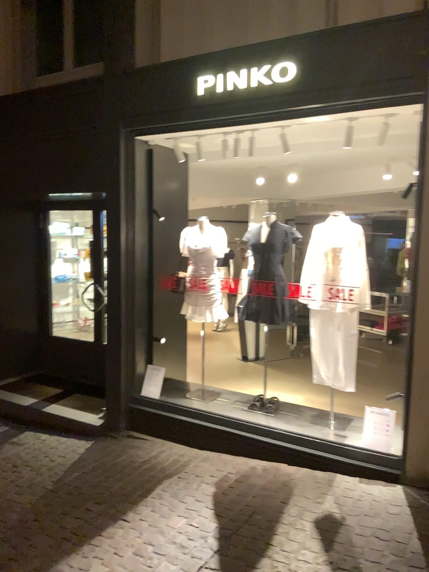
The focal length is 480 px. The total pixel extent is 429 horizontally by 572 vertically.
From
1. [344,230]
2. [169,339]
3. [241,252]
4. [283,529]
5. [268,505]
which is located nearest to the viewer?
[283,529]

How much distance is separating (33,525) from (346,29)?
3879 mm

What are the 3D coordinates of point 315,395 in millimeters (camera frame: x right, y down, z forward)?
(979, 1118, 4605)

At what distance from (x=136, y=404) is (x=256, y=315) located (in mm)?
1457

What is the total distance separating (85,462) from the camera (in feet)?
12.7

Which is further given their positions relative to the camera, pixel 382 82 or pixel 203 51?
pixel 203 51

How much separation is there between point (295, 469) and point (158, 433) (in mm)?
1383

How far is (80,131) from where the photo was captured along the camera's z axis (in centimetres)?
466

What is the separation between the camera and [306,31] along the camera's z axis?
12.1 ft

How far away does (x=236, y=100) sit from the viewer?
3713 mm

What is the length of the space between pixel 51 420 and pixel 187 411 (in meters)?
1.45

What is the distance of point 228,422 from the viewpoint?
4.07m

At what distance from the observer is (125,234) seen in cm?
440

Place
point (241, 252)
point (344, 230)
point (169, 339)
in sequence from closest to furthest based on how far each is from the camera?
point (344, 230), point (241, 252), point (169, 339)

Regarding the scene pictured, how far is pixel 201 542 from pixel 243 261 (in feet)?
7.33

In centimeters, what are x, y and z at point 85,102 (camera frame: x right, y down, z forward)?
(-123, -170, 457)

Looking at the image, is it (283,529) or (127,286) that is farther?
(127,286)

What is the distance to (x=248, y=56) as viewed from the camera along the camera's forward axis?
11.9ft

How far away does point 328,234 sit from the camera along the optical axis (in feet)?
12.4

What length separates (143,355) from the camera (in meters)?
4.77

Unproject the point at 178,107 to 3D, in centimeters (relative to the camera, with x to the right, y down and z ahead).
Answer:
(-29, -144, 399)

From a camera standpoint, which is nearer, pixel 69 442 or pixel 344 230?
pixel 344 230

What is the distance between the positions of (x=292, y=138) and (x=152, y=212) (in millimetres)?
1535
